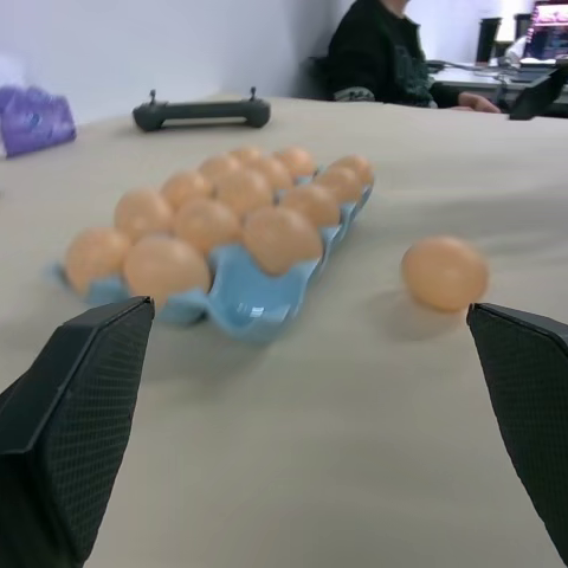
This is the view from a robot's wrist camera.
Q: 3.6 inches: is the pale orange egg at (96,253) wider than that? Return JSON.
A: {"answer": false}
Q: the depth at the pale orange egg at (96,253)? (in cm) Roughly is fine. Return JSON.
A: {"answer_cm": 24}
